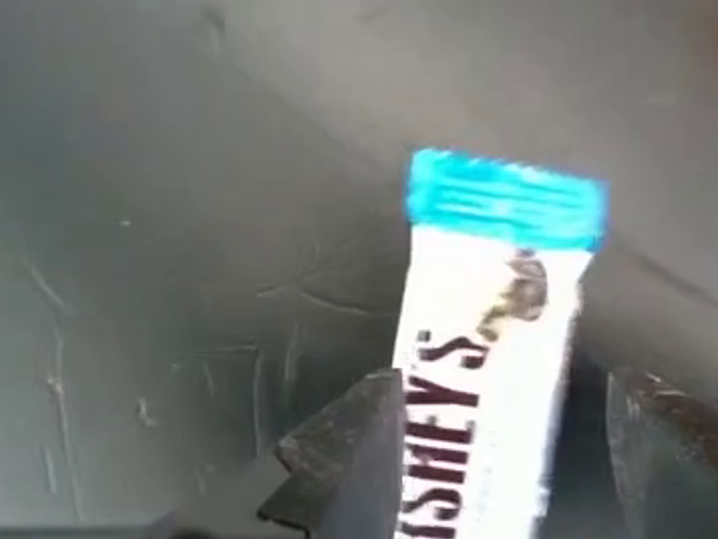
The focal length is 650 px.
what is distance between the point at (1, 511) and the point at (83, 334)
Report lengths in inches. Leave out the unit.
1.4
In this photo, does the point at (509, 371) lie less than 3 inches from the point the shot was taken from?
no
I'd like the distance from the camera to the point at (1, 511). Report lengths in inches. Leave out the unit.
5.1
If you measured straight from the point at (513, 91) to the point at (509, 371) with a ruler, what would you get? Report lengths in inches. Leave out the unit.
2.0
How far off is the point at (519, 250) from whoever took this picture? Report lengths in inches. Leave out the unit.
4.4
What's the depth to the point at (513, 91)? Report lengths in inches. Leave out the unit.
4.7
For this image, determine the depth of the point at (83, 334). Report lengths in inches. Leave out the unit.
5.1
